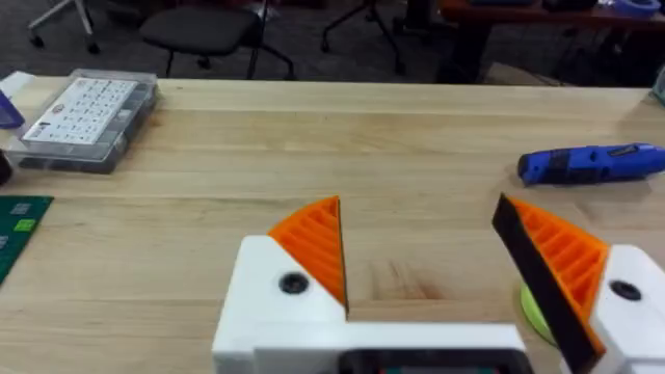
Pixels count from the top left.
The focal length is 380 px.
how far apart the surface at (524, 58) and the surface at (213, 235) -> The distance from the surface at (524, 58) to the surface at (213, 235) is 264.7 cm.
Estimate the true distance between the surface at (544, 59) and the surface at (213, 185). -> The vector from the surface at (544, 59) to the surface at (213, 185) has a length of 269.8 cm.
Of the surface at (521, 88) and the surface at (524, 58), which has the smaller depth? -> Comparing the surface at (521, 88) with the surface at (524, 58), the nearer to the camera is the surface at (521, 88).
